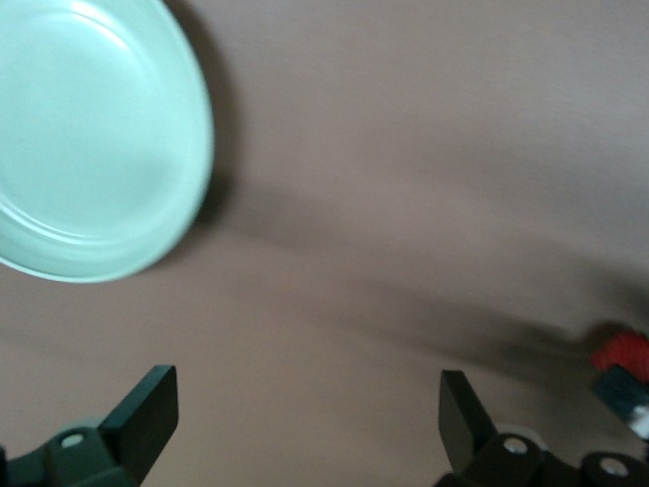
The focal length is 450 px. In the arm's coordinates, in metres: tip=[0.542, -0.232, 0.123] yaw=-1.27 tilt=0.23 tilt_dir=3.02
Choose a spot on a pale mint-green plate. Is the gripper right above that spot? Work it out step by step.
Pale mint-green plate: at (89, 137)
Spot straight below the gripper: (339, 265)
Offset right in the picture ≈ -0.152 m
Offset up in the picture ≈ 0.083 m
Picture right, in the arm's axes = (cos(yaw), sin(yaw)) = (cos(-1.27), sin(-1.27)) = (0.296, -0.955)
Picture up, in the arm's axes = (-sin(yaw), cos(yaw)) = (0.955, 0.296)
Move = offset right · picture right + offset up · picture up = -0.152 · (0.296, -0.955) + 0.083 · (0.955, 0.296) = (0.034, 0.170) m
Target = tip + move = (0.542, -0.232) + (0.034, 0.170) = (0.576, -0.062) m
Length of the move = √(0.034² + 0.170²) = 0.173 m
Lined up (within 0.02 m)? 0.173 ≥ 0.02, so no
